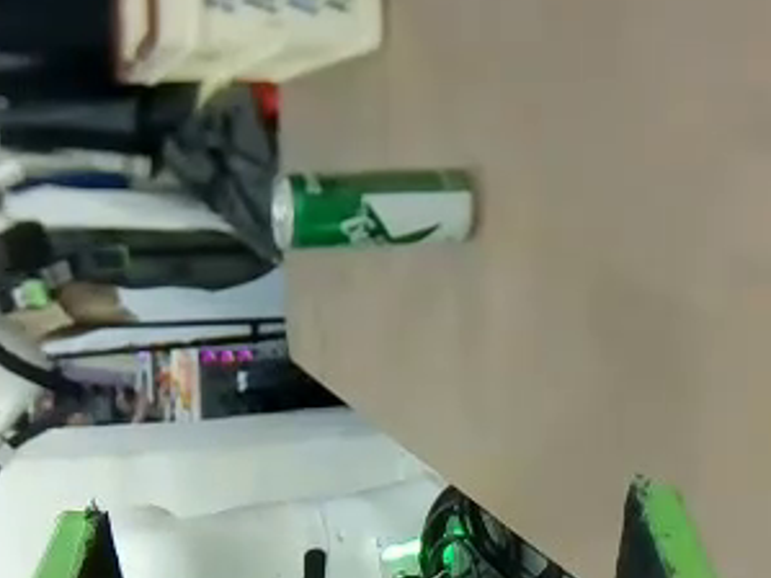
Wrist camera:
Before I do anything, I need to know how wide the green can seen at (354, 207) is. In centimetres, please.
4.7 cm

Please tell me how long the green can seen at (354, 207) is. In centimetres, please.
14.0 cm

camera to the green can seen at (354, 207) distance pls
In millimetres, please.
627 mm

